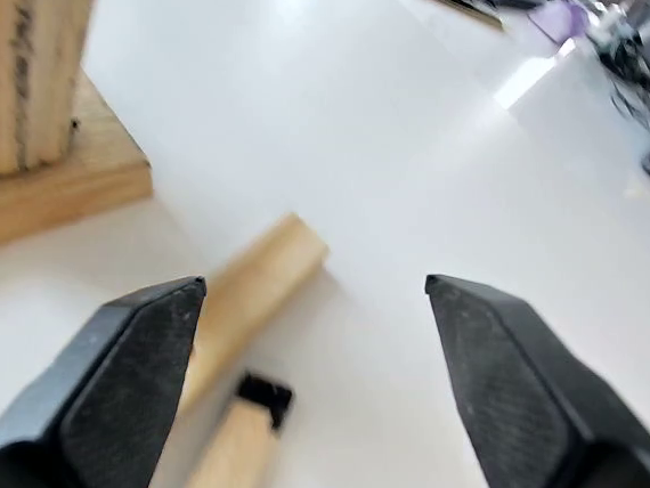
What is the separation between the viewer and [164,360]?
0.254 feet

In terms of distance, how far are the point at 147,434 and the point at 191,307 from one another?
0.033 m

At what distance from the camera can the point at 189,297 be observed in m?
0.093

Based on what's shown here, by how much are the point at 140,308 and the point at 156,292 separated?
0.033ft

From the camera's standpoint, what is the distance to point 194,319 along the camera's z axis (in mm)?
96

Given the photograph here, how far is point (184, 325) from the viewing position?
0.293 feet

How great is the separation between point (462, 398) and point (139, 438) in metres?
0.069

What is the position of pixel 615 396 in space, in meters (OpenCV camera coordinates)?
(0.046, 0.024, 0.052)

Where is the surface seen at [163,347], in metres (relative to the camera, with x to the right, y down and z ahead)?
(-0.036, 0.023, 0.078)

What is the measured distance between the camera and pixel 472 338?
0.074 meters

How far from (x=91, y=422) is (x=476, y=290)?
78mm

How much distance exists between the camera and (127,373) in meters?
0.063

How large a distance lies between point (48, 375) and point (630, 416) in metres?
0.091

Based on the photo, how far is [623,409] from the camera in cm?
5.1

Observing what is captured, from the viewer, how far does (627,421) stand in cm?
4.9

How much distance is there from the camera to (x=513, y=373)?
0.059 metres

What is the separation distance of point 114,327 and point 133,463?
0.026 m

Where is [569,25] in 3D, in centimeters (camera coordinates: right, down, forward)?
(43.5, -38.8, 63.1)
